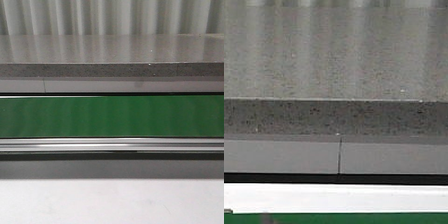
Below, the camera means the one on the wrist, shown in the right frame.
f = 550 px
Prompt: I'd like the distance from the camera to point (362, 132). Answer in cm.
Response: 58.2 centimeters

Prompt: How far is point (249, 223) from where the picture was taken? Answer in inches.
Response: 15.0 inches

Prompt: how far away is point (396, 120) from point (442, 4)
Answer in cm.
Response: 54.9 centimeters

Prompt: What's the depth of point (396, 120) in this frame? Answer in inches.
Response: 22.8 inches

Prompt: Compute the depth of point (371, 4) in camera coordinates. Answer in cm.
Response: 104.7 centimeters

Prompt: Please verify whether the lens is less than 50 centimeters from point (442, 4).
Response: No

